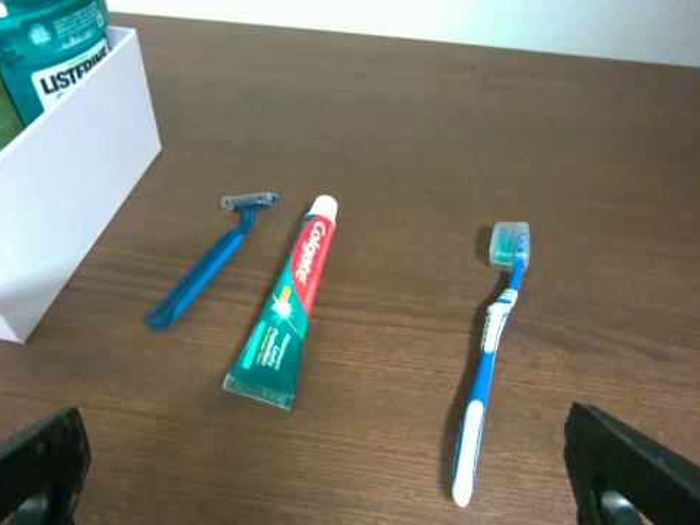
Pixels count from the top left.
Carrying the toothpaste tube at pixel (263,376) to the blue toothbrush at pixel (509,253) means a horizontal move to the right in the frame.
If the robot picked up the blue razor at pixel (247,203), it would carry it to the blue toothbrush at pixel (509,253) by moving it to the right in the frame.
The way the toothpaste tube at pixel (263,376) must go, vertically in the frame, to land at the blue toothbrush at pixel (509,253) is up.
